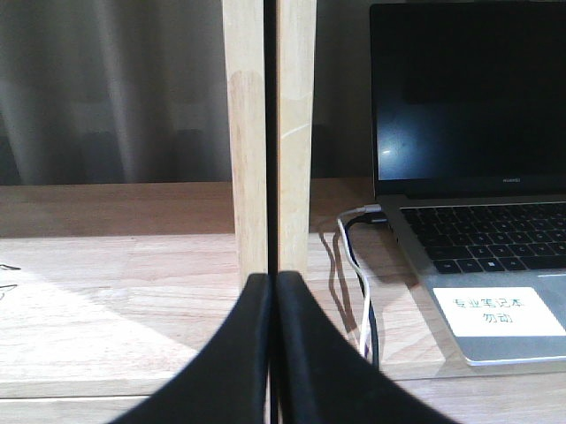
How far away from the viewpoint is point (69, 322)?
0.329 meters

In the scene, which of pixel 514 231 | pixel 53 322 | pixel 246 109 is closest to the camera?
pixel 246 109

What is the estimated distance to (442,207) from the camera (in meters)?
0.471

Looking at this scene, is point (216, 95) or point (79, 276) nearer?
point (79, 276)

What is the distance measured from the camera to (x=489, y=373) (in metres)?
0.298

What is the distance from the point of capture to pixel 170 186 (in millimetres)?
552

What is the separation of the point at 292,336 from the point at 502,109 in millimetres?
500

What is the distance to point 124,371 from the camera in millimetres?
292

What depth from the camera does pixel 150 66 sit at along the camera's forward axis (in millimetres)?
574

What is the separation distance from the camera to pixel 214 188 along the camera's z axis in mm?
548

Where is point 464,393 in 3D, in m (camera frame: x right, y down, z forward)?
(0.136, 0.141, 0.307)

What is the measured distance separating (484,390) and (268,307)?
28.6 cm

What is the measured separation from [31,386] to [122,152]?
0.383 meters

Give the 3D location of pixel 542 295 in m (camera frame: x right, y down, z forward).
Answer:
(0.215, 0.081, 0.347)

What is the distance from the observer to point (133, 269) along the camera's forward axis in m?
0.388

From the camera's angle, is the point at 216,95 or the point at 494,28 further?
the point at 216,95

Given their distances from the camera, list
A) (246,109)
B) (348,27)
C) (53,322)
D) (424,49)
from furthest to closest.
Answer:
1. (348,27)
2. (424,49)
3. (53,322)
4. (246,109)

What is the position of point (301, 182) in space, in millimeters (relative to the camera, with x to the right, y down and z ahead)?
(13, -5, 192)

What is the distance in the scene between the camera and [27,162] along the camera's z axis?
612mm

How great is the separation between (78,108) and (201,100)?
16.4cm

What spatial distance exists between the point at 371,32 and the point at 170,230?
11.87 inches

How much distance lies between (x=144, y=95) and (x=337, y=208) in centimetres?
30.2

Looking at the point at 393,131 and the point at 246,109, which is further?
the point at 393,131
